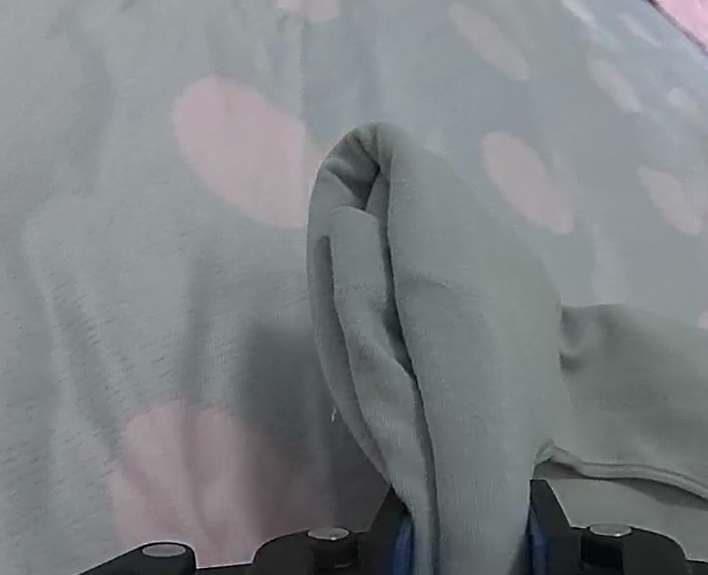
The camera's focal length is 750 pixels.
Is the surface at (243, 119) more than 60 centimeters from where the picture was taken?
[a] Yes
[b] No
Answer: [b] No
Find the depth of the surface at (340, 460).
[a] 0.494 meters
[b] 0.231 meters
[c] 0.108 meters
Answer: [b] 0.231 meters
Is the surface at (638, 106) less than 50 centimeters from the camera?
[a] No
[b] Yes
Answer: [a] No
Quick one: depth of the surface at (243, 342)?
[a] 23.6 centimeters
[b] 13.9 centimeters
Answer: [a] 23.6 centimeters
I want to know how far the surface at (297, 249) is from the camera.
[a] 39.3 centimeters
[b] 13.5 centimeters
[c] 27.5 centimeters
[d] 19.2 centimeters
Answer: [c] 27.5 centimeters
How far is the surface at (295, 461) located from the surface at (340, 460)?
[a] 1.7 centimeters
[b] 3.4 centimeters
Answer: [a] 1.7 centimeters
